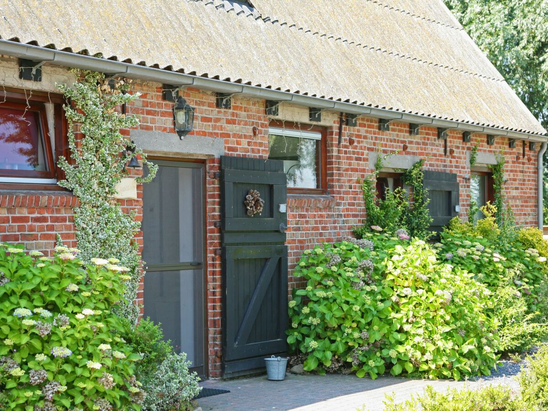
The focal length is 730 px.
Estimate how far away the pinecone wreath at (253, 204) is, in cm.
819.5
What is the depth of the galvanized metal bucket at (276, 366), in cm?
796.9
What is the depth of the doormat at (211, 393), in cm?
732.4
